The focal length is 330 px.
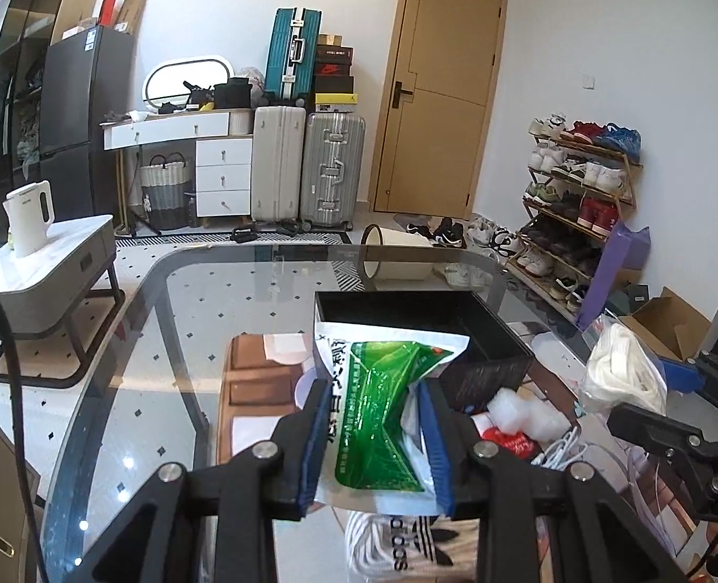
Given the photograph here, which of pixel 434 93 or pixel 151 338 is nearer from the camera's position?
pixel 151 338

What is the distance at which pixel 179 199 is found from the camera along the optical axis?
5.744 ft

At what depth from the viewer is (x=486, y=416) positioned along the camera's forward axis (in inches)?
9.80

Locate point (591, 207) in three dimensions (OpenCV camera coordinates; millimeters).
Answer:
(1150, -433, 1273)

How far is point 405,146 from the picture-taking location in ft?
7.610

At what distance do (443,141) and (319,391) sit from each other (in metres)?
2.651

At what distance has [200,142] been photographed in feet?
5.201

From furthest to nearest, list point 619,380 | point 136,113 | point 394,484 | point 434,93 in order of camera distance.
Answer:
point 434,93, point 136,113, point 619,380, point 394,484

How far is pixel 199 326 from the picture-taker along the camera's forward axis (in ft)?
1.193

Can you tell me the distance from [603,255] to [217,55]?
255.5 centimetres

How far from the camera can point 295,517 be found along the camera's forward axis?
0.064 metres

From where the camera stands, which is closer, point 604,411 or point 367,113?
point 604,411

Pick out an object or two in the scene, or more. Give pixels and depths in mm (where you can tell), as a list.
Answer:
- shoe rack (575, 206): 1421 mm
- black box (485, 359)
- rope bag (625, 370)
- kettle (28, 217)

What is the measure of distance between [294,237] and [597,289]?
1.648 meters

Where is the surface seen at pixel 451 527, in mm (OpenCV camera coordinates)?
(57, 149, 159)

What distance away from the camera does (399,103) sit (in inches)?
83.84

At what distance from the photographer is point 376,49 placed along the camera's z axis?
6.145 ft

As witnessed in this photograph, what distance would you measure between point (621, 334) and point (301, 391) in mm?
262
